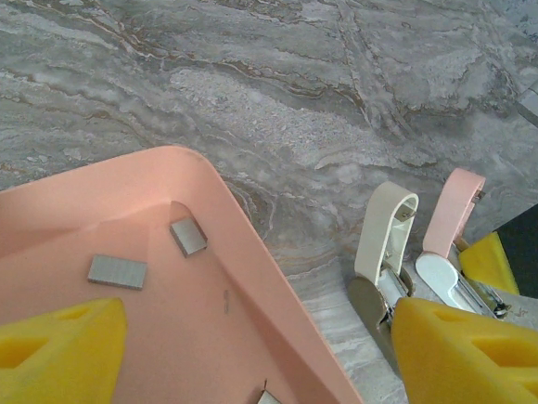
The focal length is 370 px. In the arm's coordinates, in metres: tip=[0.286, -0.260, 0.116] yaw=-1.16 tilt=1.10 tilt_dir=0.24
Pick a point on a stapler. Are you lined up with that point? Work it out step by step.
Stapler: at (382, 282)
Where the gripper would land if lowered vertically: (195, 374)
Gap right in the picture ≈ 0.097 m
Gap up in the picture ≈ 0.048 m
Picture right, in the arm's axes = (cos(yaw), sin(yaw)) = (cos(-1.16), sin(-1.16)) = (0.399, -0.917)
Picture up, in the arm's axes = (-sin(yaw), cos(yaw)) = (0.917, 0.399)
Move = gap right × picture right + gap up × picture up = 0.097 × (0.399, -0.917) + 0.048 × (0.917, 0.399) = (0.083, -0.070) m
Target = tip + move = (0.286, -0.260) + (0.083, -0.070) = (0.369, -0.330) m
Length of the move = √(0.083² + (-0.070)²) = 0.109 m
Lined up (within 0.02 m)? 0.109 ≥ 0.02, so no
